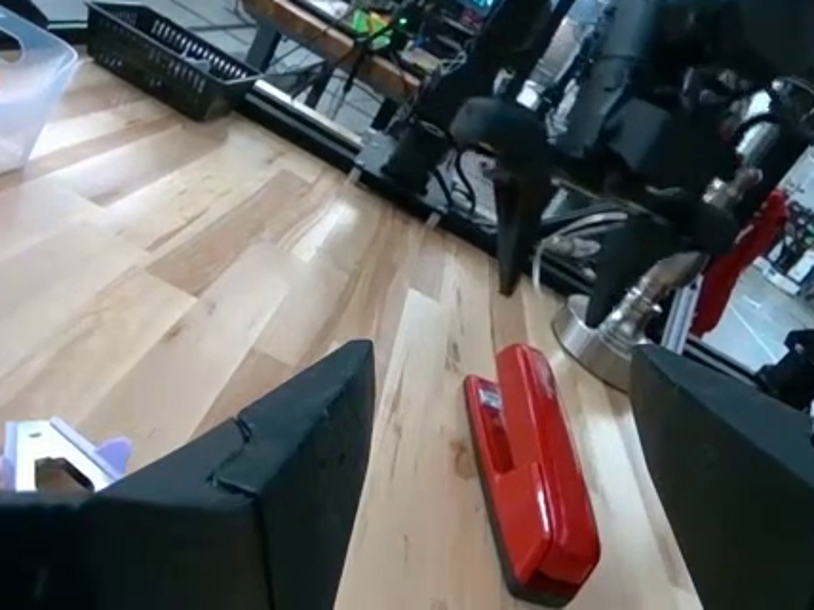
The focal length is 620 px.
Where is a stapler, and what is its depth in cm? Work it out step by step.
Position in the image: (531, 477)
Edges: (483, 489), (579, 465)
Span in the image = sqrt((579 - 483)^2 + (489 - 465)^2) = 99 px
True span ≈ 6.1 cm
Distance = focal length * true span / span in the image = 620 * 6.1 / 99 = 38.2 cm
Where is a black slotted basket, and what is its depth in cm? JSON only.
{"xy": [143, 46], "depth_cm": 60.0}
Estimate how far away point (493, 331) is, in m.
0.599
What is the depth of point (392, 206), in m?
0.749
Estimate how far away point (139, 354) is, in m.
0.331
